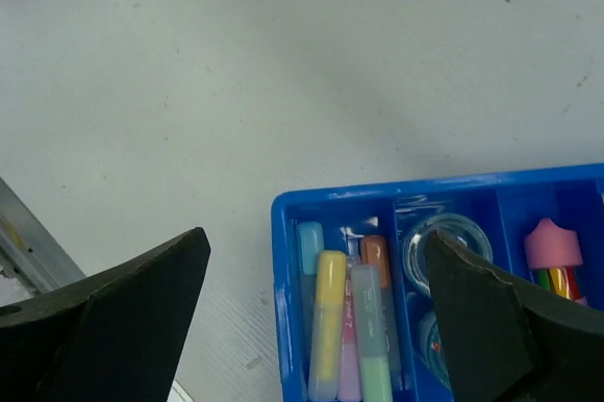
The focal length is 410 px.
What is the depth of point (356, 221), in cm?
35.5
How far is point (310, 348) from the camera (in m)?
0.323
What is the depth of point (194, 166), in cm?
38.0
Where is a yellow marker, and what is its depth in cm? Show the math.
Location: (331, 266)
Edge pixels: (321, 401), (333, 251)
Size in pixels = √((333 − 321)² + (401 − 251)²) = 150 px
True size ≈ 11.6 cm
Depth = focal length × true size ÷ size in pixels = 410 × 11.6 ÷ 150 = 31.7 cm
